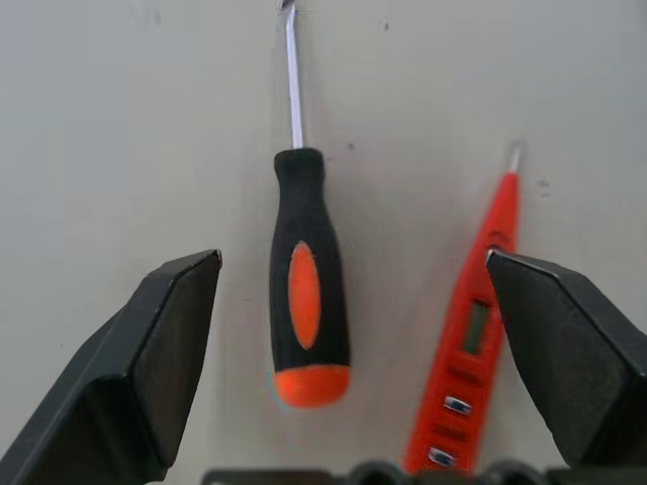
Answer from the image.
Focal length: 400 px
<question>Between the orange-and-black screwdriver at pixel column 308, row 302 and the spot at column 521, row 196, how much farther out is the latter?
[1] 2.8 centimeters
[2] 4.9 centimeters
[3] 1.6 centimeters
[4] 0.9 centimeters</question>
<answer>[1] 2.8 centimeters</answer>
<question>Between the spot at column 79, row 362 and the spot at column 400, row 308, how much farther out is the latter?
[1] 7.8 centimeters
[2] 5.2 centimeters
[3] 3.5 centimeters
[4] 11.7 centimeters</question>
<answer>[1] 7.8 centimeters</answer>
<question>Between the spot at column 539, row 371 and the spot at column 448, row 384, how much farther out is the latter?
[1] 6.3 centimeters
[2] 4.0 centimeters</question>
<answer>[2] 4.0 centimeters</answer>
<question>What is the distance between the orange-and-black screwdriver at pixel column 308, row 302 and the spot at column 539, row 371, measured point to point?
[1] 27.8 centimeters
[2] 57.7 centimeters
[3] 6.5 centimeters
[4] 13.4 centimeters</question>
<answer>[3] 6.5 centimeters</answer>
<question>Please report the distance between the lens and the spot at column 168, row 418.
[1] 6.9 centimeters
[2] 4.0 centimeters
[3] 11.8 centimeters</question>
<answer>[1] 6.9 centimeters</answer>
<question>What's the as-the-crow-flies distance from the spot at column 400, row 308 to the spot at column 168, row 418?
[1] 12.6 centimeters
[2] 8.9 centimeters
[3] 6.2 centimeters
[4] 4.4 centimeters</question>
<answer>[2] 8.9 centimeters</answer>
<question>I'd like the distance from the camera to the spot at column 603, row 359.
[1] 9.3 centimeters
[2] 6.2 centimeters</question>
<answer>[2] 6.2 centimeters</answer>
